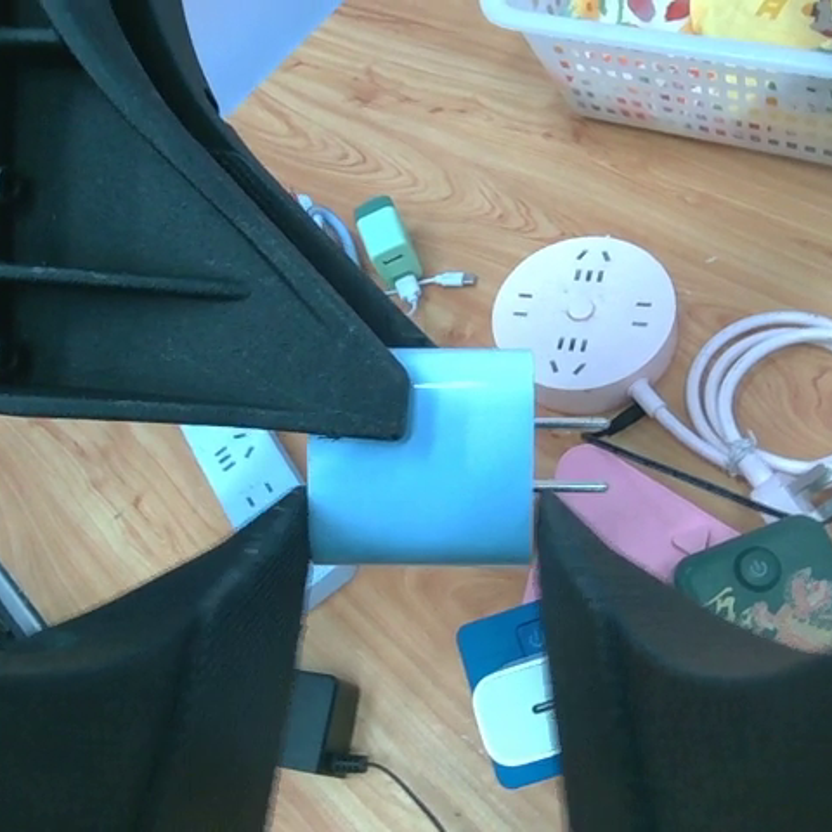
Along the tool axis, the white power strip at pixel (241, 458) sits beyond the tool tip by 17.5 centimetres.
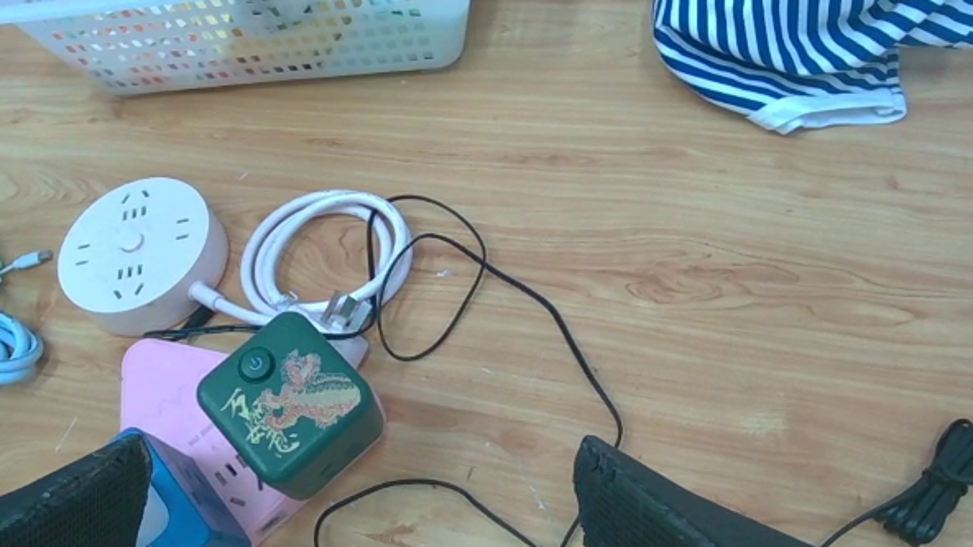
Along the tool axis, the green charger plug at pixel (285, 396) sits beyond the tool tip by 9.1 centimetres.
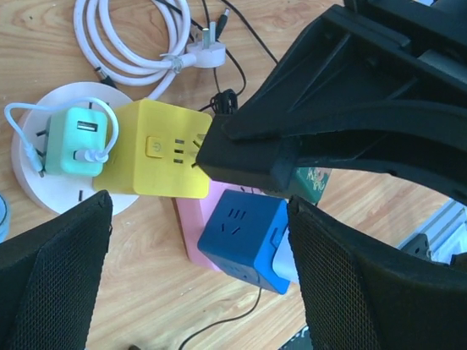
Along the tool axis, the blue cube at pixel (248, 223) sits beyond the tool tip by 5.8 centimetres.
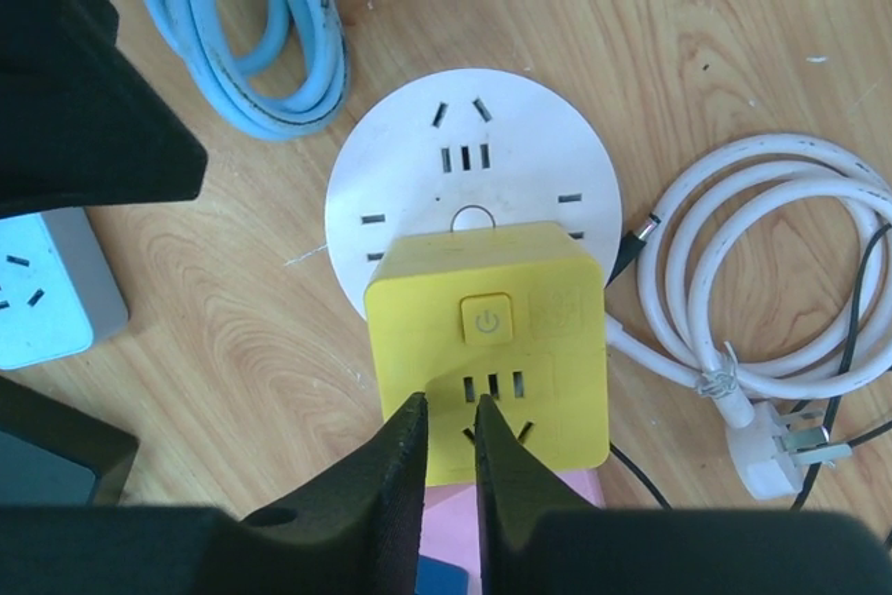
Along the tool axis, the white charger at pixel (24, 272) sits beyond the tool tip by 6.5 centimetres.
